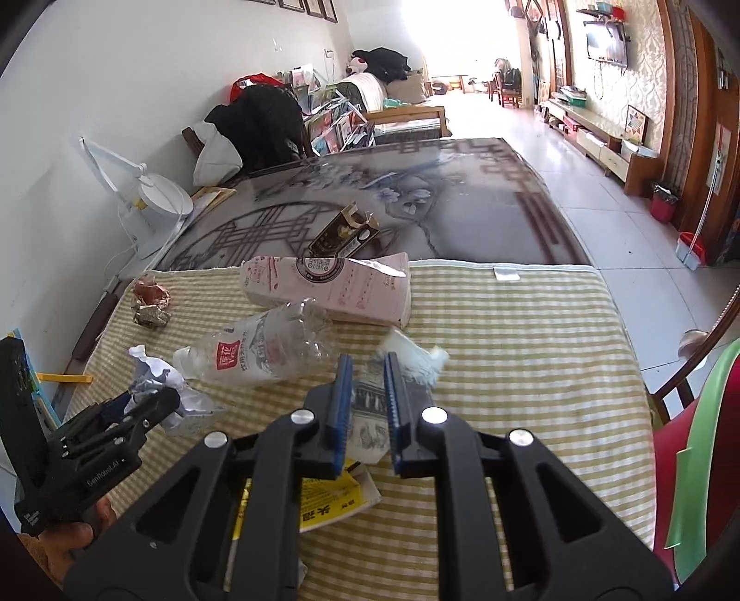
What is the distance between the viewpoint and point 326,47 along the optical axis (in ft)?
5.87

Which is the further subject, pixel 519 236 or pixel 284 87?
pixel 284 87

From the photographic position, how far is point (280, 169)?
649 millimetres

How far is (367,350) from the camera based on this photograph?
24.0 centimetres

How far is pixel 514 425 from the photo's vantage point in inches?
6.55

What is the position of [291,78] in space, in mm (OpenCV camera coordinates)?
(-400, -1105, 1142)

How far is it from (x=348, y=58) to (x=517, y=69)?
281.4 cm

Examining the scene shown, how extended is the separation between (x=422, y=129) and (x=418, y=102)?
1378mm

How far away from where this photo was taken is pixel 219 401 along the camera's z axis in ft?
0.76

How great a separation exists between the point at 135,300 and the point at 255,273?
0.25 m

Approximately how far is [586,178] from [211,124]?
8.421ft

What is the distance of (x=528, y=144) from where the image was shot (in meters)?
2.30

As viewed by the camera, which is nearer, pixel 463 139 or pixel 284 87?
pixel 463 139

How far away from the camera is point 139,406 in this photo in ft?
0.43

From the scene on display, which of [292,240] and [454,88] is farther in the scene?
[454,88]

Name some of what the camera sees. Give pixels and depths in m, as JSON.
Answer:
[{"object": "crushed white carton", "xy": [331, 286], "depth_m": 0.247}, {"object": "dark small box", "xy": [342, 236], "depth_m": 0.338}, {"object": "patterned tabletop", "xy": [416, 204], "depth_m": 0.390}]

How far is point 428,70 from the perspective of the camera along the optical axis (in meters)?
2.79

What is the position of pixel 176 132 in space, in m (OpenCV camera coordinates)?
(-0.613, -0.505, 0.654)
